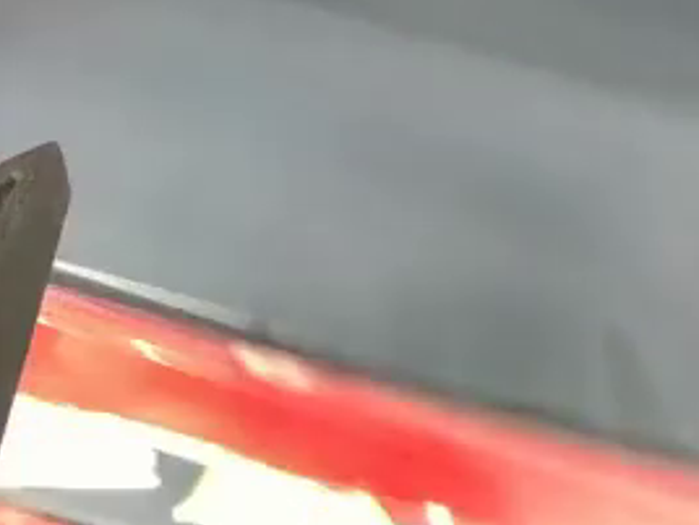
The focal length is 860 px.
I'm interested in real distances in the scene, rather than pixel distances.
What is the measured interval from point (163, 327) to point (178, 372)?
0.54 inches

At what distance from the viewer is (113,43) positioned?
0.297m

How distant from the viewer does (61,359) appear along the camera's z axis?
9.56 inches

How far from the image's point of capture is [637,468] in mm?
249

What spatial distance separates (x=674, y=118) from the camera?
32.0cm

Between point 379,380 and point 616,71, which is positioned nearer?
point 379,380

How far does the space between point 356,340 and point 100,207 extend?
88 millimetres

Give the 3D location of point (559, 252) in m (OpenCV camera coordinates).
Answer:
(0.068, -0.003, 0.281)

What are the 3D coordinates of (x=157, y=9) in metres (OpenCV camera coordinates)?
(-0.071, -0.093, 0.310)

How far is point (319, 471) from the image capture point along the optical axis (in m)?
0.256

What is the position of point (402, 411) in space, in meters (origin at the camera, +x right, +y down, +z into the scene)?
(0.015, 0.042, 0.246)

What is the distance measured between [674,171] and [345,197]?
12.1 centimetres

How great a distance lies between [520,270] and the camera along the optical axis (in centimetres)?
27.5

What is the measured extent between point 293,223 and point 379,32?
0.095m

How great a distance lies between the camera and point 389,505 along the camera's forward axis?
25.9 centimetres

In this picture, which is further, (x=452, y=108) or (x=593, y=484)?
(x=452, y=108)

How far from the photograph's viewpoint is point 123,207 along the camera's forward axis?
0.262 m

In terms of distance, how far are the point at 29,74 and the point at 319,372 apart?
142 mm

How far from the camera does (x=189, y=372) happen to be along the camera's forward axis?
240 millimetres

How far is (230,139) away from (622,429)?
151mm
